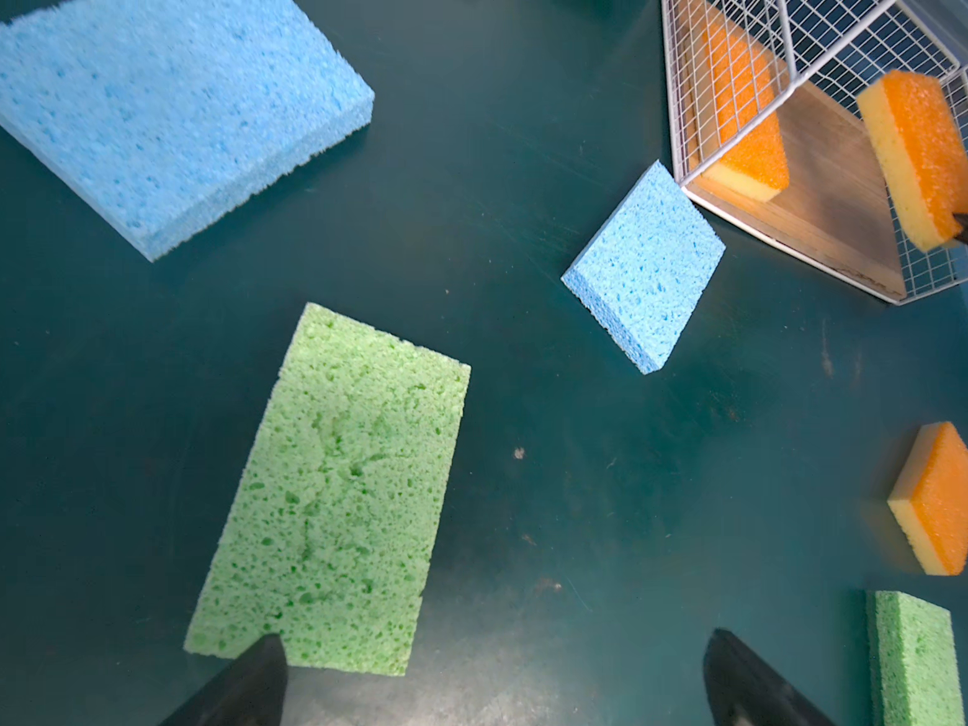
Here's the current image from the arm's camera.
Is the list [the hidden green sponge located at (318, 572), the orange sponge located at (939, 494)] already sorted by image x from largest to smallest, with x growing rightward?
No

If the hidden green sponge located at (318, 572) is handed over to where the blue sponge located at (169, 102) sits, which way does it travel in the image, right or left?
Left

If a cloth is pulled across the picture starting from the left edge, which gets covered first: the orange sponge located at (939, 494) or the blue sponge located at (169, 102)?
The blue sponge

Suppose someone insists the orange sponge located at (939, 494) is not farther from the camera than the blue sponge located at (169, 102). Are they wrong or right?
Wrong

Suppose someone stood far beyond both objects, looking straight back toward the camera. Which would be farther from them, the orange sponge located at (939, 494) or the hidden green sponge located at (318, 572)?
The hidden green sponge

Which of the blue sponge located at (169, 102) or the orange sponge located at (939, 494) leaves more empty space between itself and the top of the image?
The orange sponge

